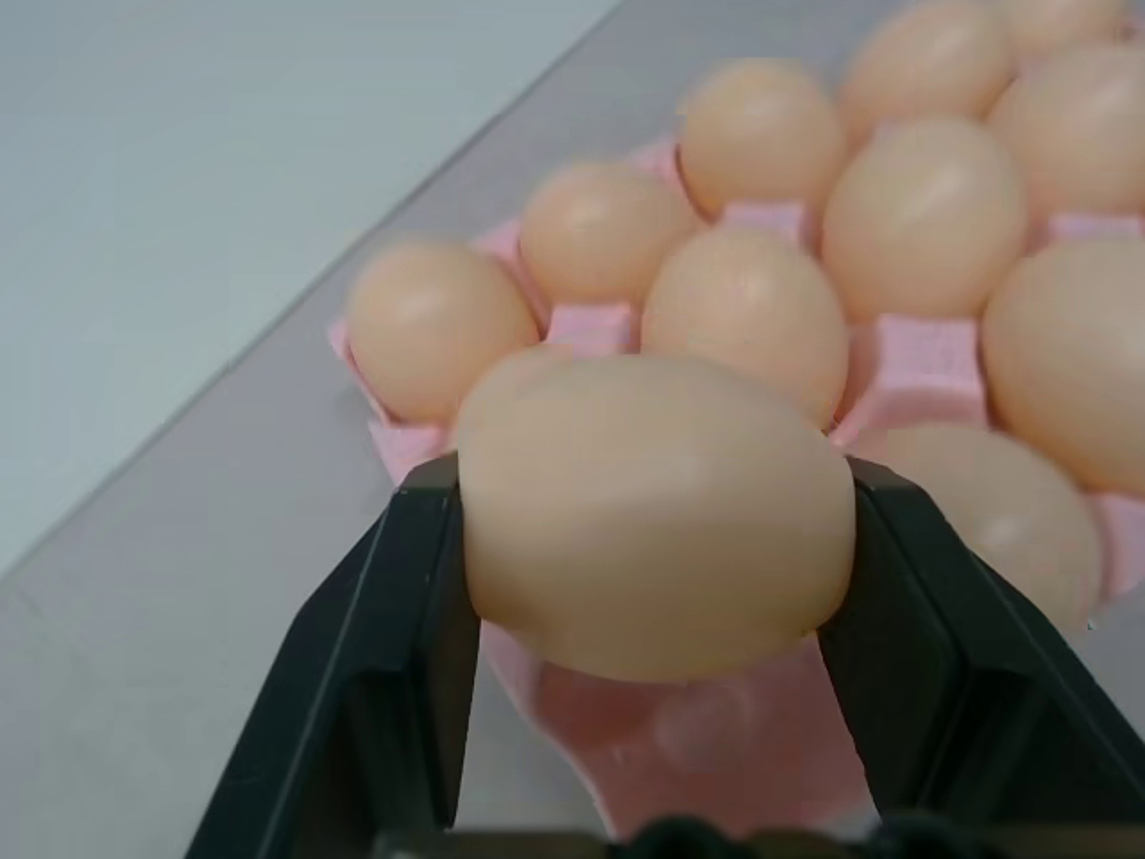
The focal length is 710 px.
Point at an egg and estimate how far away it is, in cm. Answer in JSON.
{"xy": [652, 518], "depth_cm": 7.3}
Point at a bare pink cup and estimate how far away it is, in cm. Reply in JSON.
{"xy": [716, 741], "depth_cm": 10.0}
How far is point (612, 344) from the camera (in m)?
0.139
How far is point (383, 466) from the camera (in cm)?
16.8
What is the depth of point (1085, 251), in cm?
12.0
